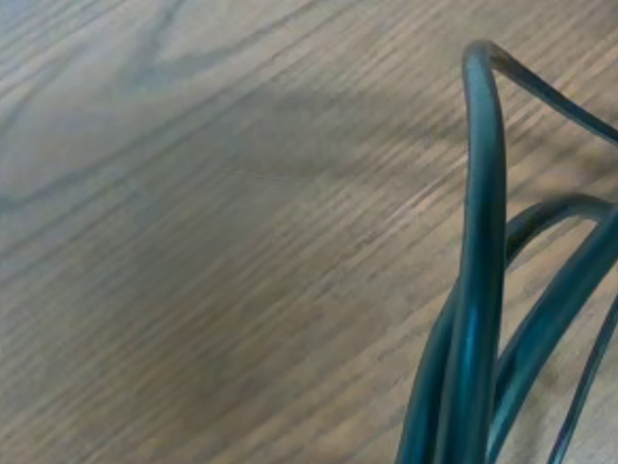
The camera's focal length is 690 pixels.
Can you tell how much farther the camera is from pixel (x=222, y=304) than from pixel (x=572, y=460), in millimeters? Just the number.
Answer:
61
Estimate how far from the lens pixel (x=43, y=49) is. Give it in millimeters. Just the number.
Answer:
401
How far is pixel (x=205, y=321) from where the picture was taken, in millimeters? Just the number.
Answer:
318
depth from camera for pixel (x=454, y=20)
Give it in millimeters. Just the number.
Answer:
353
